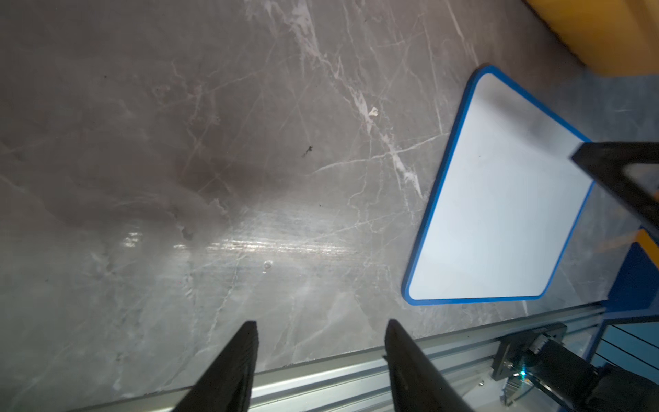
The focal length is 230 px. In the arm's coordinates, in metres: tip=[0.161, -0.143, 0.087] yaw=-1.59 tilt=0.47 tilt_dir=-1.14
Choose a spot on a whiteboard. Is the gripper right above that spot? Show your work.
Whiteboard: pixel (511, 189)
Going straight down, the gripper lands at: (278, 252)
Offset right in the picture ≈ 0.258 m
Offset up in the picture ≈ 0.018 m
Picture right, in the arm's axes = (cos(yaw), sin(yaw)) = (cos(-1.59), sin(-1.59)) = (-0.019, -1.000)
Picture up, in the arm's axes = (-sin(yaw), cos(yaw)) = (1.000, -0.019)
Move = offset right * picture right + offset up * picture up = 0.258 * (-0.019, -1.000) + 0.018 * (1.000, -0.019) = (0.013, -0.258) m
New position = tip + move = (0.161, -0.143) + (0.013, -0.258) = (0.174, -0.401) m
Length of the move = sqrt(0.013^2 + (-0.258)^2) = 0.258 m
Lined up (within 0.02 m)? 0.258 >= 0.02, so no
